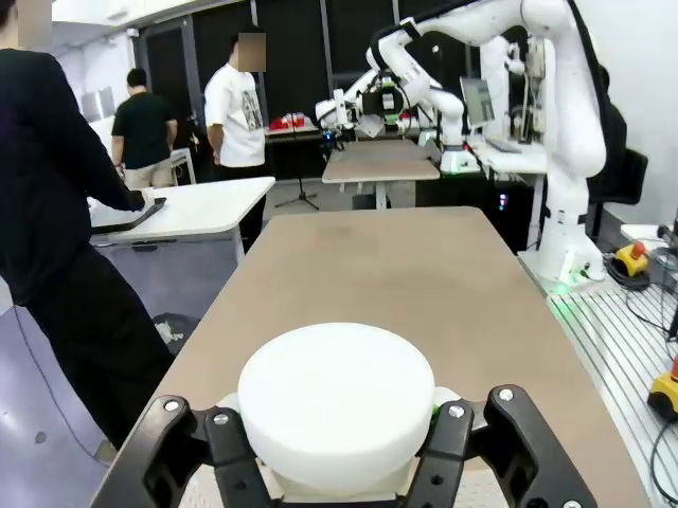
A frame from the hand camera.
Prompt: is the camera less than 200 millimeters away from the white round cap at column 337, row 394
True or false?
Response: True.

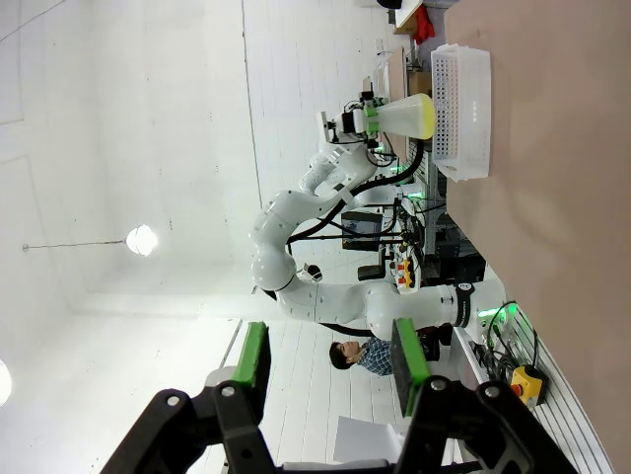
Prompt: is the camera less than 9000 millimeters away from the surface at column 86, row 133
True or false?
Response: True.

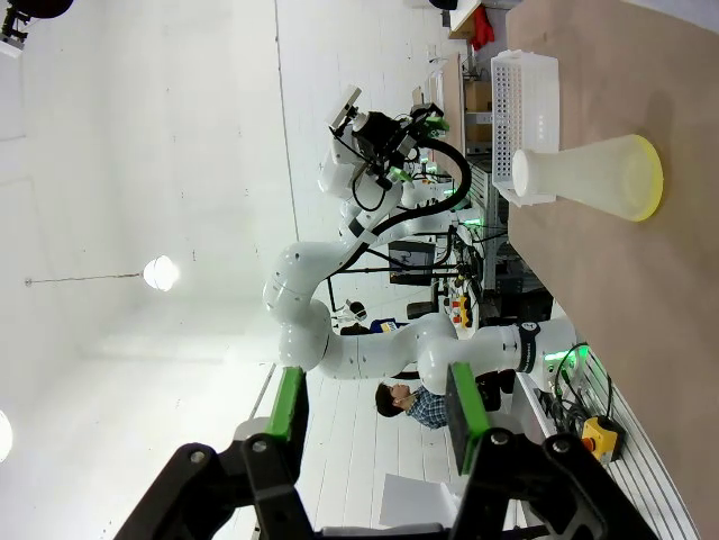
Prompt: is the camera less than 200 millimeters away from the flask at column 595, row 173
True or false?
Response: False.

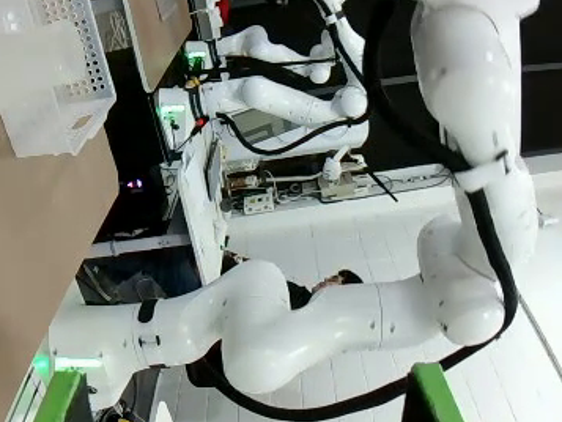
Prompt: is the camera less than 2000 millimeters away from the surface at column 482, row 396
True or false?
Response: False.

